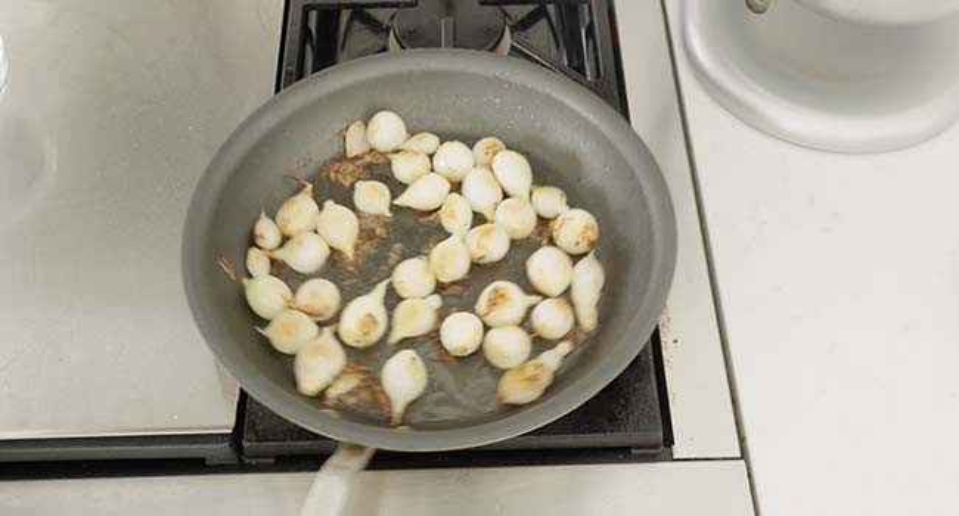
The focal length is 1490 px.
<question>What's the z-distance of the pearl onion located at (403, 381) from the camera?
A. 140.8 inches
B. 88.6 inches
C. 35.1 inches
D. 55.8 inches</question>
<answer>C</answer>
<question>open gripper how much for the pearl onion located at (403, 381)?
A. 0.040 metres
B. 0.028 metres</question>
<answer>B</answer>
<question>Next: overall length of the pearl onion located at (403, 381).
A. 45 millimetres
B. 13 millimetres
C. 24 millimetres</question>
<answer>A</answer>
